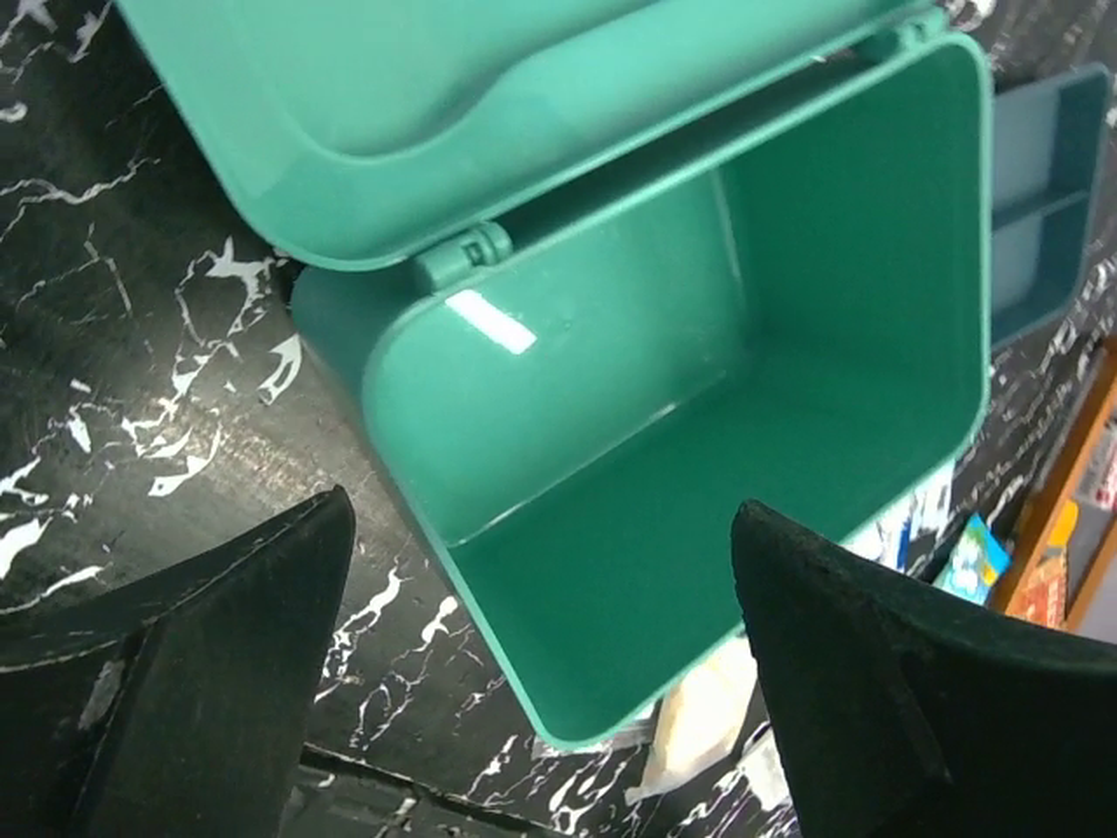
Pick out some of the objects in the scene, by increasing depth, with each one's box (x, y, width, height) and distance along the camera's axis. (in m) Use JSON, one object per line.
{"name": "green plastic box", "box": [120, 0, 871, 745], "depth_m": 0.306}
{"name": "beige plastic packet", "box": [625, 637, 132, 168], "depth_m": 0.418}
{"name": "gray plastic tray", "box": [991, 63, 121, 284], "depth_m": 0.439}
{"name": "blue plastic packet", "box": [934, 515, 77, 89], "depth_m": 0.564}

